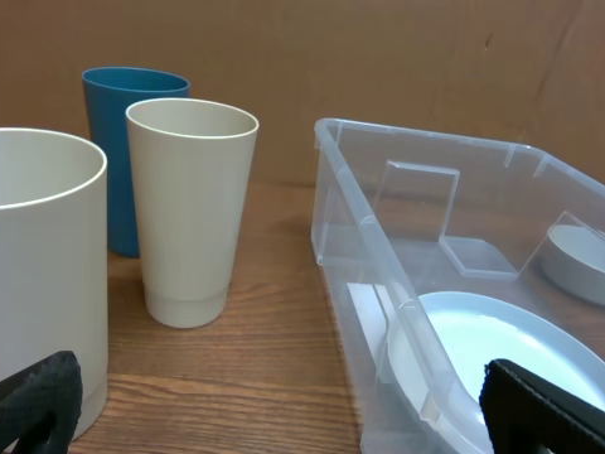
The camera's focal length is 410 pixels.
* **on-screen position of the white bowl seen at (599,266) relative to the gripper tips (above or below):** above
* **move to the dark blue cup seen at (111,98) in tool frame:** 5.3 inches to the left; 0.9 inches up; 10.1 inches forward
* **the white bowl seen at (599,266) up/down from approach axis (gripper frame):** 5.2 inches down
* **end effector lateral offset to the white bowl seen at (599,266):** 11.9 inches to the right
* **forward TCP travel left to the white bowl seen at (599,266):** 10.4 inches
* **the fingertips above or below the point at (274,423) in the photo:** above
